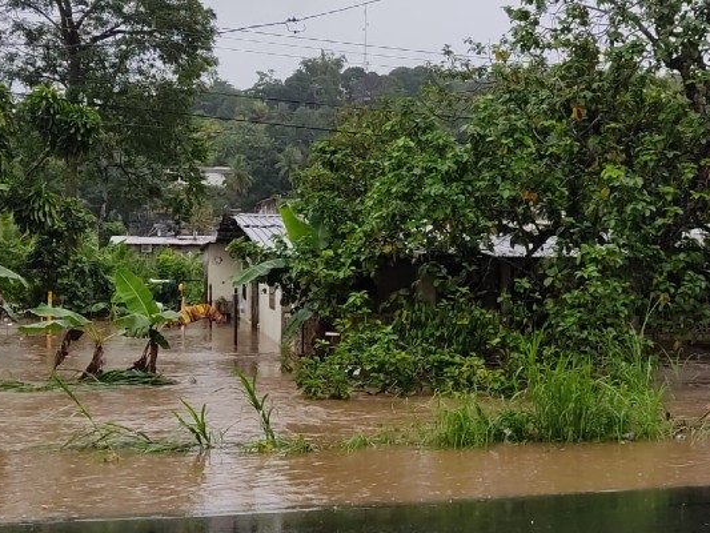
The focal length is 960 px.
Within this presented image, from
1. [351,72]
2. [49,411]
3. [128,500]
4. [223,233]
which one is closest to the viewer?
[128,500]

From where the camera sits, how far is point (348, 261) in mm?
15954

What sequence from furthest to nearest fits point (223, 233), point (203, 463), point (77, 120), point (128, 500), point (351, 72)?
point (351, 72)
point (223, 233)
point (77, 120)
point (203, 463)
point (128, 500)

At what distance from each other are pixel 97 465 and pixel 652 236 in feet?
30.3

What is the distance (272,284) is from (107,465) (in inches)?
334

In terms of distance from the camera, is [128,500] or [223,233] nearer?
[128,500]

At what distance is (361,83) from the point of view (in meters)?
70.1

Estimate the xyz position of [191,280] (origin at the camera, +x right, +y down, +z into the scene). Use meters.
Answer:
(-6.47, 0.55, 38.10)

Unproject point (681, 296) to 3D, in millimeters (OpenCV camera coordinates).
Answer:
(5087, 467, 14984)

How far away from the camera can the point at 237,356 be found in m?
21.3

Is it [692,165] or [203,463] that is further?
[692,165]

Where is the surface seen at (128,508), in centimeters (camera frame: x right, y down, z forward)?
(-193, 206, 824)

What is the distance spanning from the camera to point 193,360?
20.6 meters

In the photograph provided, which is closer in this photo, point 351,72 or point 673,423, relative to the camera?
point 673,423

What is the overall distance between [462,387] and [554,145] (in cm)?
413

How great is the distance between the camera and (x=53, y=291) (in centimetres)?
2942

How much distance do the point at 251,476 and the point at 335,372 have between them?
5261mm

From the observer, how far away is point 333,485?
9.21m

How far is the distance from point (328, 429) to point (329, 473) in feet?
8.62

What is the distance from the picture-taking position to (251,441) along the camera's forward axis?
1129 centimetres

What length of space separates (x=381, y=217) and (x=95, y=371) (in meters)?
5.49

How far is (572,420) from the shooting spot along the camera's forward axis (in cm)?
1100

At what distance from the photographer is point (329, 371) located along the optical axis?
14.8 m
